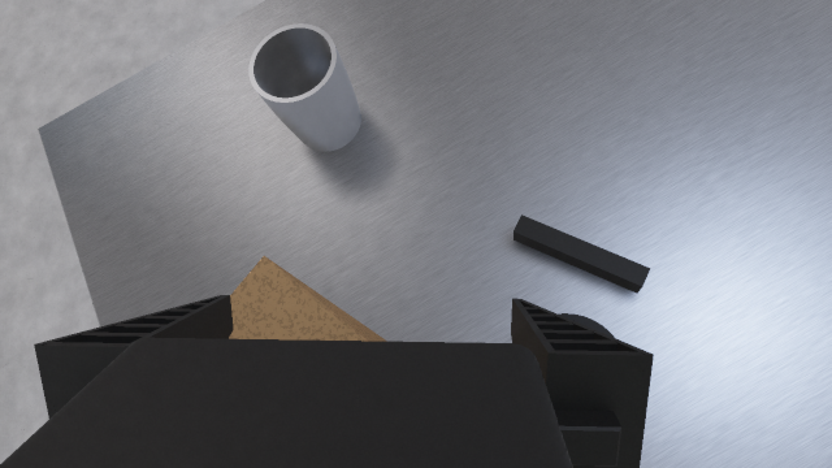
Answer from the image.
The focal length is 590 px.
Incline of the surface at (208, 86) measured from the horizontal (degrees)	0
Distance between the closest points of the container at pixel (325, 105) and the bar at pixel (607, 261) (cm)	14.8
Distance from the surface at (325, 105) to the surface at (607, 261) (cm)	21.8
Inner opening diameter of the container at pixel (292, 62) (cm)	5.6
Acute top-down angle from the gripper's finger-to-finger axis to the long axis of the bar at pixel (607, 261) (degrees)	27
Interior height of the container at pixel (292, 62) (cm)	7.4
